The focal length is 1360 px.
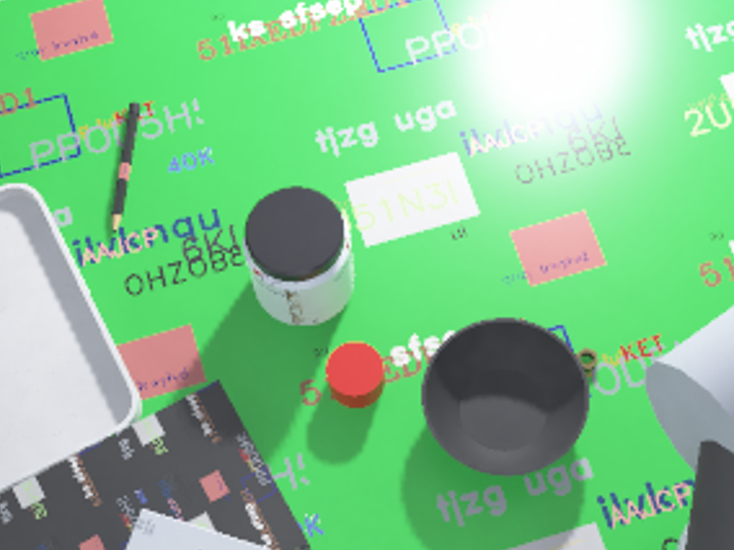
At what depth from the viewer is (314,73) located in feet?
3.85

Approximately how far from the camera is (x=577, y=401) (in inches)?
39.77

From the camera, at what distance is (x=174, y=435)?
100.8cm

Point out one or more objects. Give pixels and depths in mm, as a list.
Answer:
- book [91, 515]: 984 mm
- jar [298, 256]: 995 mm
- bowl [505, 396]: 1038 mm

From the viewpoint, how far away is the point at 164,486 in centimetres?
99.1
